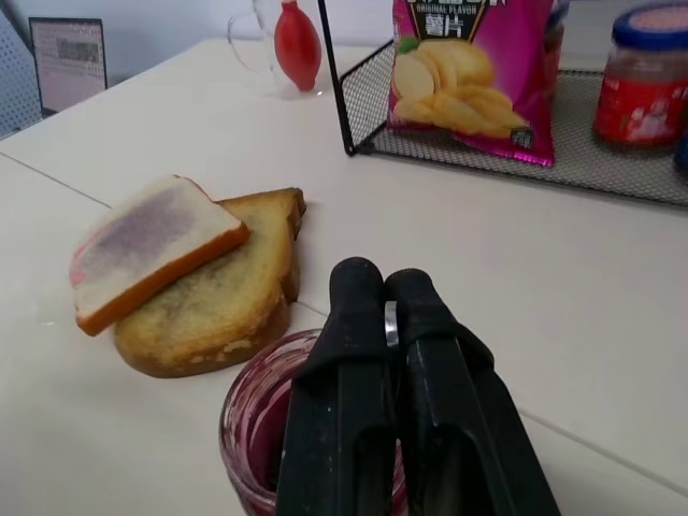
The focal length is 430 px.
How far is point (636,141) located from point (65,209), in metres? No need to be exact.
About 0.48 metres
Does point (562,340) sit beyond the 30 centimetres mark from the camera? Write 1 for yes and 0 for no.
0
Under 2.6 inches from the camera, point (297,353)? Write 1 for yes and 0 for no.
0
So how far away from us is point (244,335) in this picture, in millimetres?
About 224 millimetres
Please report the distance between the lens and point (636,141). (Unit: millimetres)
About 292 millimetres
